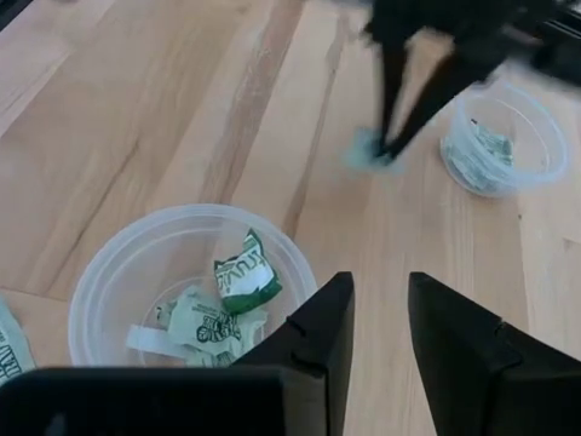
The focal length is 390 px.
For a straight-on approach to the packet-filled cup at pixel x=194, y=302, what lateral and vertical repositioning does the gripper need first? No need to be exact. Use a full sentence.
Getting the TCP in line with the packet-filled cup at pixel x=194, y=302 takes 0.09m left and 0.06m down.
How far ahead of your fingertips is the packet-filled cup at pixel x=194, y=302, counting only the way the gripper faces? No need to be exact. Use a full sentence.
The remaining forward travel before the fingers are even with the packet-filled cup at pixel x=194, y=302 is 0.08m.
